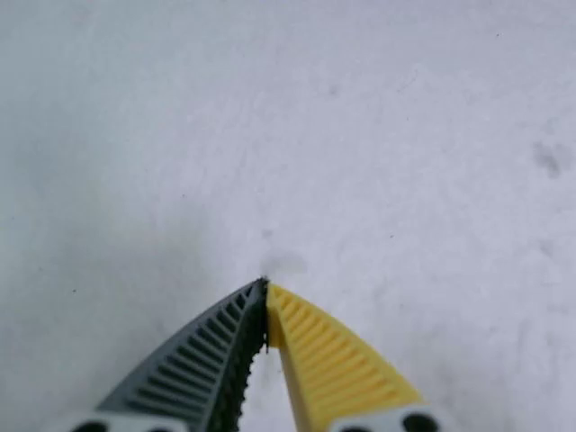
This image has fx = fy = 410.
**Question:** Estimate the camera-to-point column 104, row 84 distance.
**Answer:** 214 millimetres

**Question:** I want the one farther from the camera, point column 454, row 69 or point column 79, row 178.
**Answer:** point column 454, row 69

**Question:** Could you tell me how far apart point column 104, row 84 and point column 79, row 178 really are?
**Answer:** 55 millimetres

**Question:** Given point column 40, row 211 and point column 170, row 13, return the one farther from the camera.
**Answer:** point column 170, row 13

